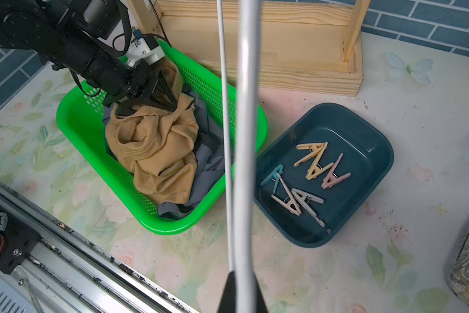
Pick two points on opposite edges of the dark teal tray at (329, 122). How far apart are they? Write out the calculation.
Real size ≈ 24.2 cm
Edge pixels: (273, 223), (362, 119)
Size in pixels = √((362 - 273)² + (223 - 119)²) = 137 px
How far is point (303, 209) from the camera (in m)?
0.43
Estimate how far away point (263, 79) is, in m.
0.56
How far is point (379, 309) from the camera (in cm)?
35.8
